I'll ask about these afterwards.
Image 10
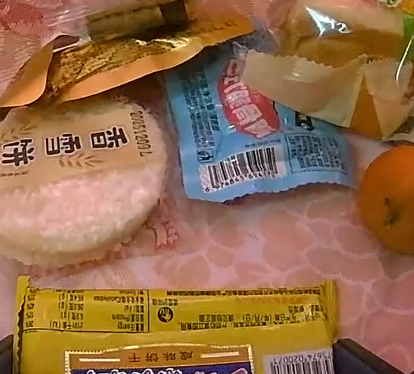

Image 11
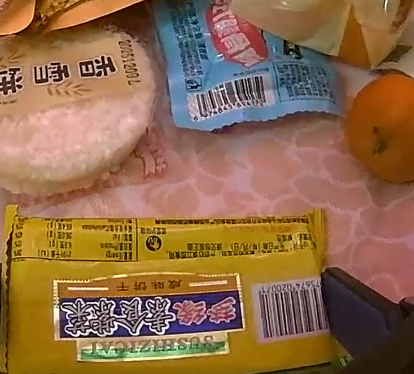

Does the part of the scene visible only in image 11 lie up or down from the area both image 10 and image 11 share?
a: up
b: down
b
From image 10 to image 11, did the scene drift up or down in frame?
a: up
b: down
a
